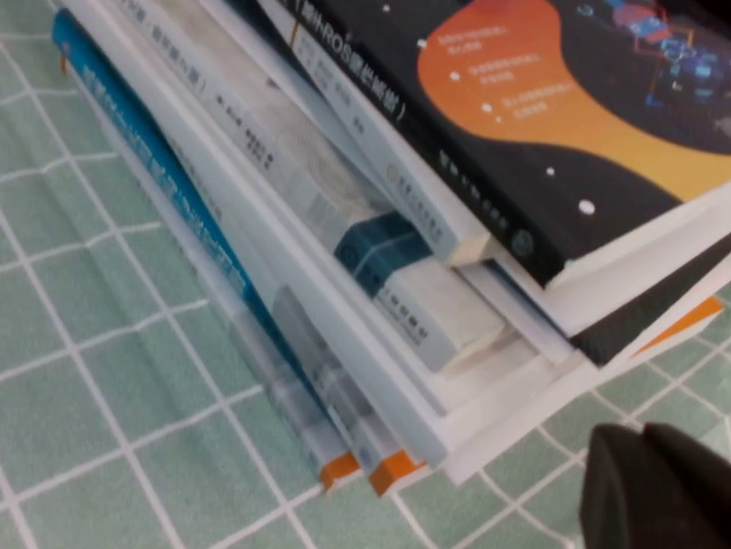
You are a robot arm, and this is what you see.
Operator: How much distance separates the camera from the point at x=689, y=480? Report lengths in inches. Return JSON.
Robot: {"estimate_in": 3.6}
Operator: What depth would a depth sensor at the camera report for the point at x=380, y=209? Report lengths in inches. Return JSON.
Robot: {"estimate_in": 7.6}
Operator: Between the point at x=170, y=160 and the point at x=597, y=511, which is nearer the lens? Return JSON.
Robot: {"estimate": "point at x=597, y=511"}
